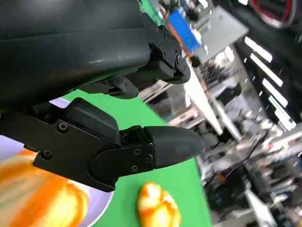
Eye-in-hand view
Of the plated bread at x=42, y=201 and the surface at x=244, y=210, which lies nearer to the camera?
The plated bread at x=42, y=201.
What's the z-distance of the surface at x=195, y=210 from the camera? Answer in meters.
Around 0.529 meters.
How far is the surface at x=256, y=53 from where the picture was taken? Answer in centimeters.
Around 536.1 centimeters.
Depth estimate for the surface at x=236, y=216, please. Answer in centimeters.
Around 231.2 centimeters.
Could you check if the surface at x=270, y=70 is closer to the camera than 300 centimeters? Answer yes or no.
No.
